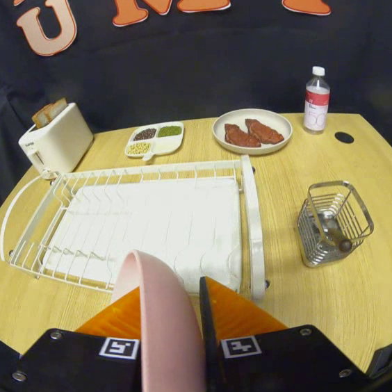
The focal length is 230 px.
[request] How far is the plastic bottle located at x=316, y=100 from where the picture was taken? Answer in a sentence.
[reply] The z-distance from the camera to the plastic bottle located at x=316, y=100 is 43.5 centimetres.
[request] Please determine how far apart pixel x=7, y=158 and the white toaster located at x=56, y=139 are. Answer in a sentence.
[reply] Taking depth into account, pixel x=7, y=158 and the white toaster located at x=56, y=139 are 53.2 centimetres apart.
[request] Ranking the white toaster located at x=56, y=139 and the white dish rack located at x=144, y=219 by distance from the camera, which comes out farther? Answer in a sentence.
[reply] Of the white toaster located at x=56, y=139 and the white dish rack located at x=144, y=219, the more distant from the viewpoint is the white toaster.
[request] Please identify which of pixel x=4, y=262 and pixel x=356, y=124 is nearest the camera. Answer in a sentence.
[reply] Measured from the camera, the closer of pixel x=4, y=262 and pixel x=356, y=124 is pixel x=4, y=262.
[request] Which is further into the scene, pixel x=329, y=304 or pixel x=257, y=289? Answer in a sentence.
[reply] Between pixel x=329, y=304 and pixel x=257, y=289, the more distant from the lens is pixel x=329, y=304.
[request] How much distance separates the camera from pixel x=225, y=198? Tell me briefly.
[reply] Pixel x=225, y=198 lies at roughly 38.9 centimetres from the camera.
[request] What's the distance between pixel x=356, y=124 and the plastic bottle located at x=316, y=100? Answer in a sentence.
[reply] distance from pixel x=356, y=124 to the plastic bottle located at x=316, y=100 is roughly 21.0 centimetres
